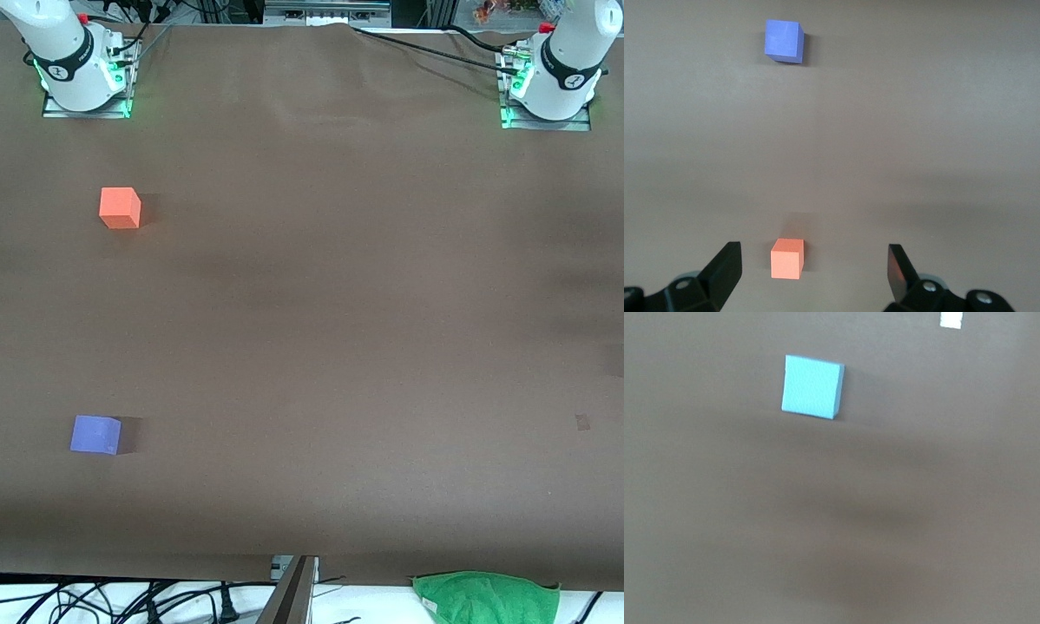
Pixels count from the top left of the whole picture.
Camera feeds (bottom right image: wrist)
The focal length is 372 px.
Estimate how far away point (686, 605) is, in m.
0.595
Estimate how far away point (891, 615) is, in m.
0.602
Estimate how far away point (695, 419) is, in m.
0.488
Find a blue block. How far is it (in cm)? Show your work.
Pixel: (812, 387)
Edge pixels: (807, 414), (816, 359)
Size in the image = √((816 − 807)² + (414 − 359)²) = 56 px
Physical size ≈ 6.2 cm
Distance = focal length × physical size ÷ size in the image = 372 × 6.2 ÷ 56 = 41.2 cm
